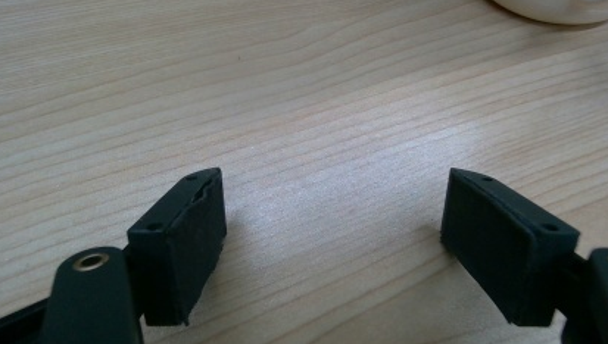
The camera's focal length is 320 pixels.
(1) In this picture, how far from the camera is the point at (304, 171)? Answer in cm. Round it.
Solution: 12 cm
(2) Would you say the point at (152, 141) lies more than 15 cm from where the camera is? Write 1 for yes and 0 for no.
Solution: 0
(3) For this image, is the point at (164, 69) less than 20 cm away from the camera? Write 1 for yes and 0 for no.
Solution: 1
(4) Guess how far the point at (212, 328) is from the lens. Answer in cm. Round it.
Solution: 9 cm
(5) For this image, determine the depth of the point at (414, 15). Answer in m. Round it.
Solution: 0.16 m
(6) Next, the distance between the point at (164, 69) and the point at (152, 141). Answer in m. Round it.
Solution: 0.04 m
